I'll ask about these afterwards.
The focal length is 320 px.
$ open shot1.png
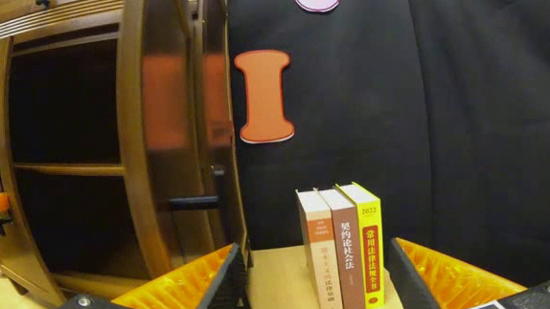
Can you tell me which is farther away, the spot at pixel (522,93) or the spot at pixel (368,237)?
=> spot at pixel (522,93)
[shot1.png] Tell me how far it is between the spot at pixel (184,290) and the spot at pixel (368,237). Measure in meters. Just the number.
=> 0.442
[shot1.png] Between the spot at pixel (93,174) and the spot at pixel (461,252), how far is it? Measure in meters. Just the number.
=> 1.073
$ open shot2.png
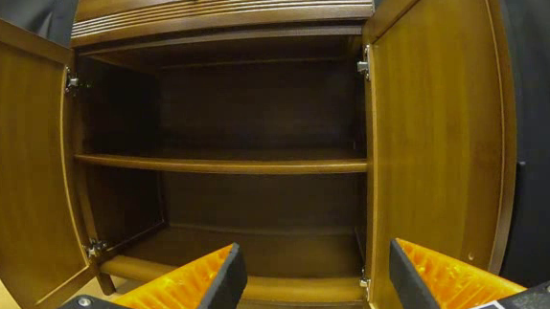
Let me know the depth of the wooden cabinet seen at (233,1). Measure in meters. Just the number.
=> 0.405
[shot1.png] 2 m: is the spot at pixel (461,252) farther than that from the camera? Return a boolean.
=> false
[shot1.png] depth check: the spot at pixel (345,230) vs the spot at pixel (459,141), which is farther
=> spot at pixel (459,141)
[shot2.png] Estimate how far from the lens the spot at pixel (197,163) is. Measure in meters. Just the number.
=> 0.465
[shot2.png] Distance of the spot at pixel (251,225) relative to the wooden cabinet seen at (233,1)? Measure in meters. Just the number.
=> 0.689
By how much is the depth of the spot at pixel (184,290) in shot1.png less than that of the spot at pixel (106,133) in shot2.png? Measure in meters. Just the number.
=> 0.500
